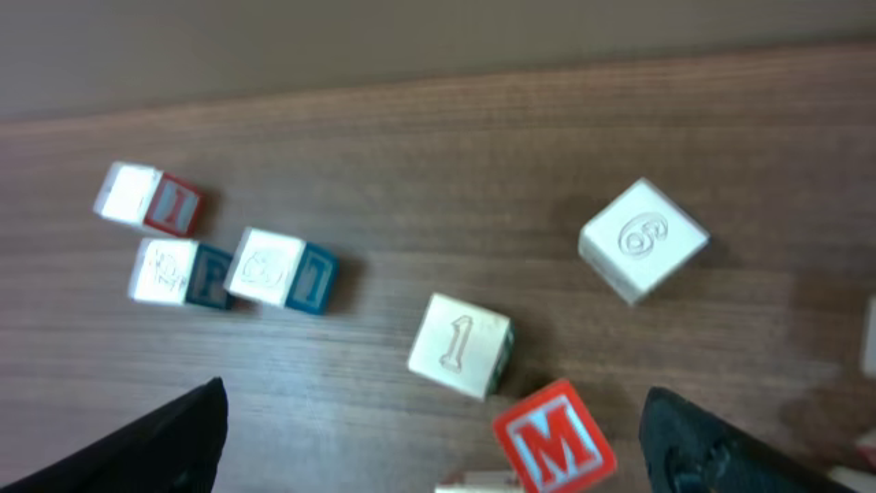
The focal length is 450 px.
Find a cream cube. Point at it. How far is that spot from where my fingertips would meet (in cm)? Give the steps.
Where the fingertips would meet: at (432, 408), depth ≈ 9.5 cm
Cream cube: at (639, 240), depth ≈ 16.0 cm
Forward = object depth - fingertip depth = 16.0 - 9.5 = 6.5 cm
Right of the fingertips ≈ 7.5 cm
Down from the fingertips ≈ -3.7 cm
Total distance = √(forward² + right² + down²) = √(6.5² + 7.5² + (-3.7)²) = 10.6 cm
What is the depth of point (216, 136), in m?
0.273
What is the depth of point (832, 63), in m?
0.193
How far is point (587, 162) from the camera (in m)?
0.207
